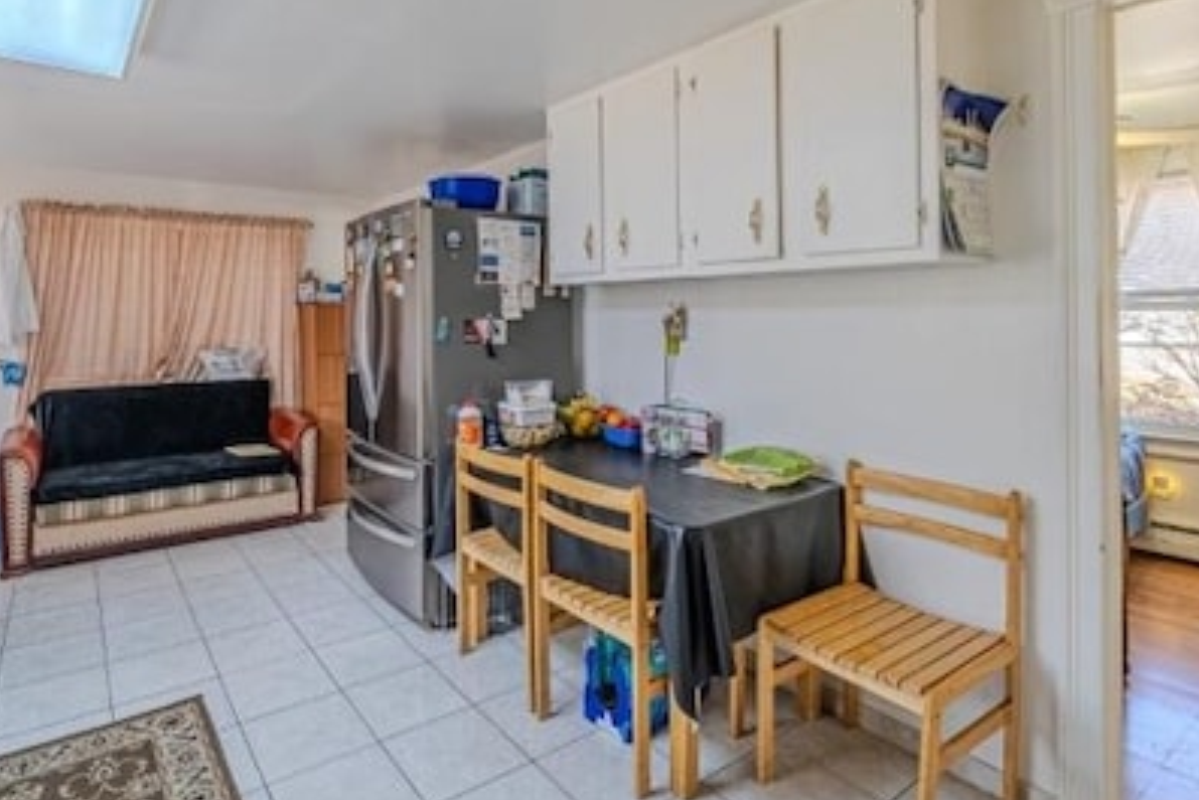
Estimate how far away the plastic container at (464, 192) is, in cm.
315.0
